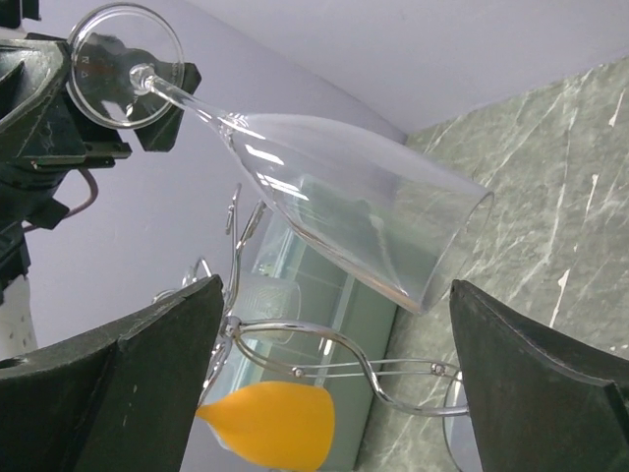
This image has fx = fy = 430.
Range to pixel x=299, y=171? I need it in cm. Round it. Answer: 18 cm
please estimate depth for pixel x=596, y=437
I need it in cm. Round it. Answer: 6 cm
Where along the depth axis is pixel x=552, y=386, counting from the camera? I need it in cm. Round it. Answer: 7 cm
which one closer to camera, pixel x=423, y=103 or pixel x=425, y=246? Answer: pixel x=425, y=246
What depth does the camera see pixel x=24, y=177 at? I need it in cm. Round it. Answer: 33 cm
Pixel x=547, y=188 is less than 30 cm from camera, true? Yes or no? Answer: no
